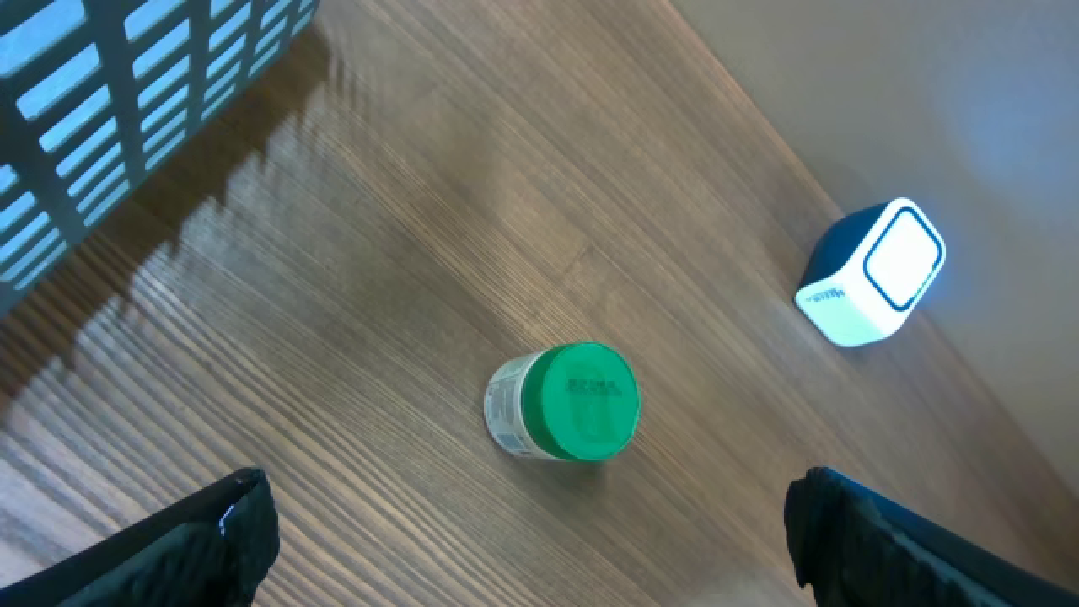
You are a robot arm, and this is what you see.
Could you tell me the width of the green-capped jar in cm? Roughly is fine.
6 cm.

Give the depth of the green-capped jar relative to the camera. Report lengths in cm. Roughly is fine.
30 cm.

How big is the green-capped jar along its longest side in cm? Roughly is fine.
10 cm.

